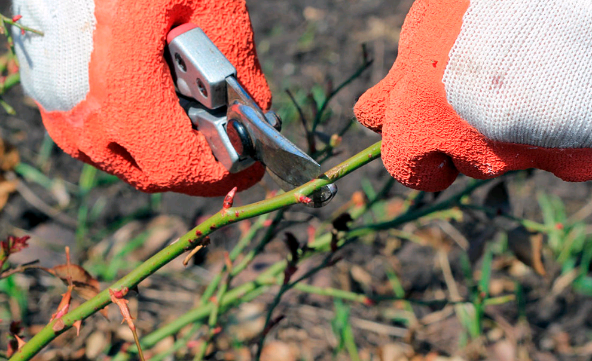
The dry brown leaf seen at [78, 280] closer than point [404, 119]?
No

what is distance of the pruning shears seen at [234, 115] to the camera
Roughly 38.6cm

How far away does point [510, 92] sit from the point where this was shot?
Roughly 33.4cm

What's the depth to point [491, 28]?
Roughly 33.4cm

